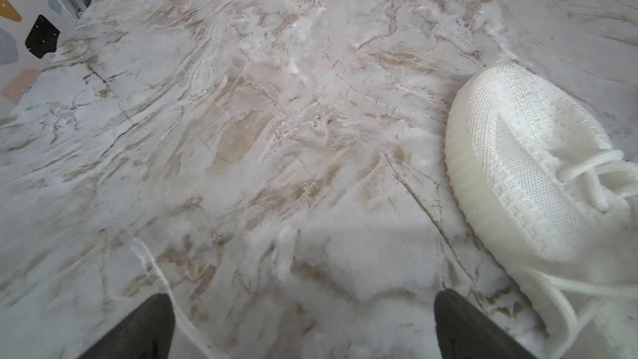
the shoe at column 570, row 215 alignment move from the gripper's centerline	13 cm to the right, 1 cm up
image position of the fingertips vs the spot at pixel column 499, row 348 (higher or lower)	higher
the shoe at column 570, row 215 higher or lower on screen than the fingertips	higher
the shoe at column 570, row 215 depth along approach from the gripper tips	4 cm
